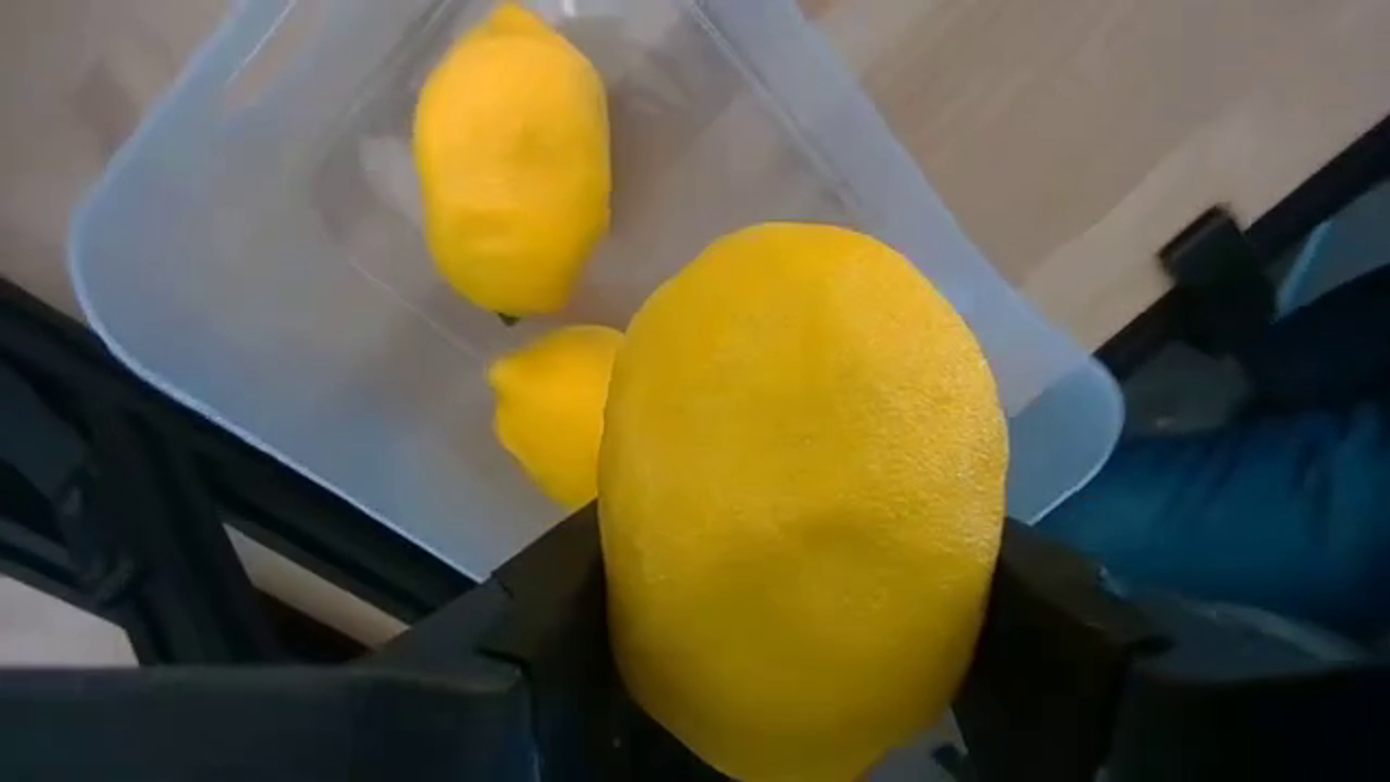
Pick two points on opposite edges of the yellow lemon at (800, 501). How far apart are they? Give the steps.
True size ≈ 4.4 cm
Opposite edges: (600, 501), (1004, 501)
Size in the image = 1004 - 600 = 404 px
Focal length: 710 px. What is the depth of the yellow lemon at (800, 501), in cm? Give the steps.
Depth = focal length * true size / size in the image = 710 * 4.4 / 404 = 7.7 cm
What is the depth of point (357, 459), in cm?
22.6
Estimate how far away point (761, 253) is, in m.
0.078
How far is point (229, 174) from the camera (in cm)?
18.6
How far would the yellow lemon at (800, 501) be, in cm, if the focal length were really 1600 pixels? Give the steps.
Depth = focal length * true size / size in the image = 1600 * 4.4 / 404 = 17.4 cm
